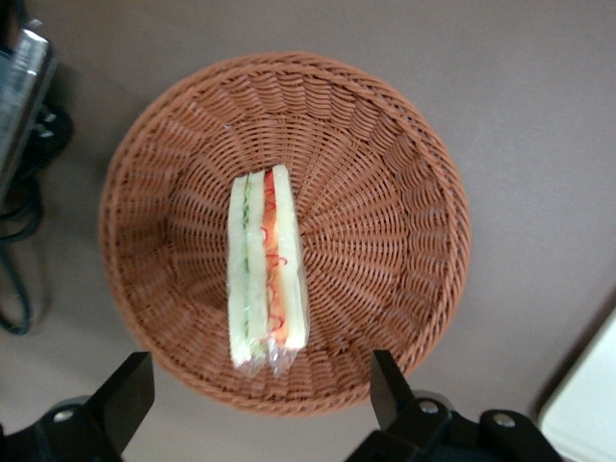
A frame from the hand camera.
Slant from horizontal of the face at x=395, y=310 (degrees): 62°
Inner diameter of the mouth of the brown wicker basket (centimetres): 27.3 centimetres
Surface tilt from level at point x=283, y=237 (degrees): 38°
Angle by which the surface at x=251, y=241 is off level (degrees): 41°
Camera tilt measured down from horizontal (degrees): 79°
